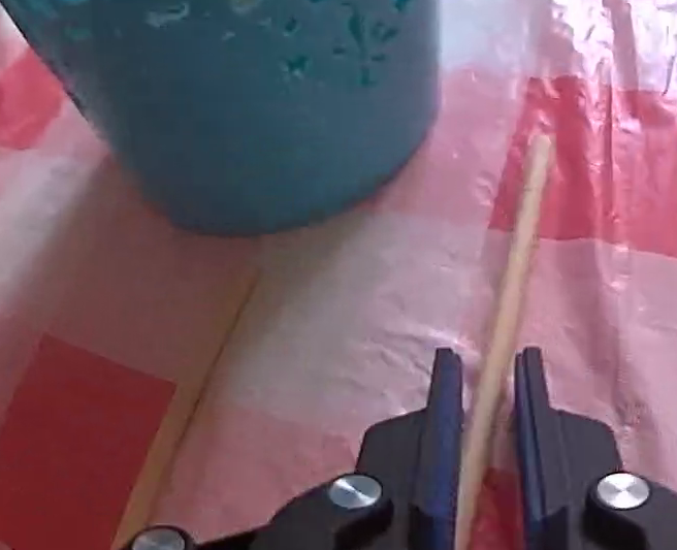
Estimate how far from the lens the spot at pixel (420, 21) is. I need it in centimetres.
approx. 14 centimetres

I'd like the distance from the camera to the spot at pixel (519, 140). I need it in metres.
approx. 0.16 metres

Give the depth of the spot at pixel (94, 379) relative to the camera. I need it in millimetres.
approx. 155 millimetres

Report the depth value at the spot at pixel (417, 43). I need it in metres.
approx. 0.14 metres

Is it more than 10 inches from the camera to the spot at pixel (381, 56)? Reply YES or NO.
NO

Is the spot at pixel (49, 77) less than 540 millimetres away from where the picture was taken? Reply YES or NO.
YES

